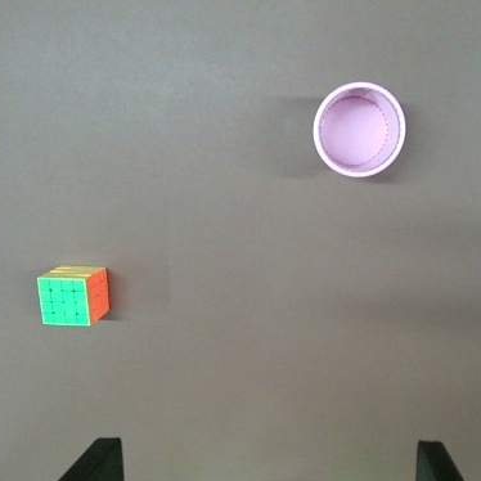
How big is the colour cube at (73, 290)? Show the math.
Physical size ≈ 7.3 cm
Endpoints: (73, 266), (73, 324)
Apparent size = 324 - 266 = 58 px
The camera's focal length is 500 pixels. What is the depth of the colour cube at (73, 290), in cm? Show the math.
Depth = focal length × physical size / apparent size = 500 × 7.3 / 58 = 62.9 cm
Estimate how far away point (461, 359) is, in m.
0.66
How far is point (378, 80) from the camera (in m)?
0.56
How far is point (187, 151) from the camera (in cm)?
59.7
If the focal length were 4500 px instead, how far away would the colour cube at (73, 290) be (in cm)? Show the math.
Depth = focal length × physical size / apparent size = 4500 × 7.3 / 58 = 566.4 cm
